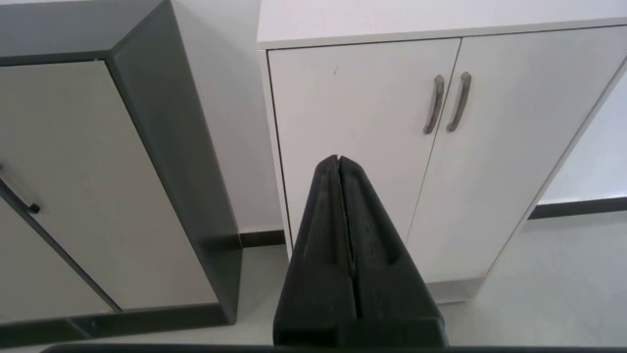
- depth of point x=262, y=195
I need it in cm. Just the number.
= 93.1
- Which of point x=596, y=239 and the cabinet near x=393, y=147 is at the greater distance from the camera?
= point x=596, y=239
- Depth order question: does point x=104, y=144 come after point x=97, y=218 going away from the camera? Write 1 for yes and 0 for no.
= 0
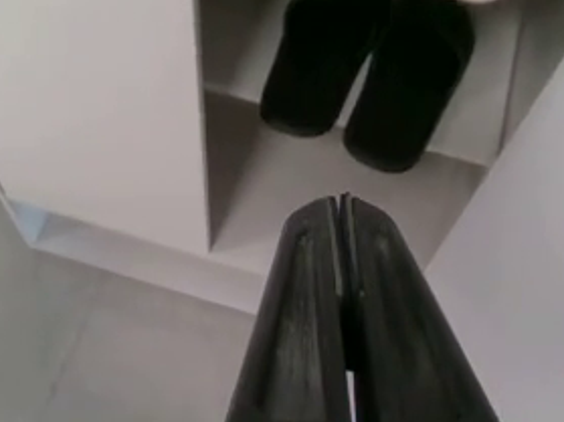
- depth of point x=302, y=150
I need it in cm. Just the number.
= 84.9
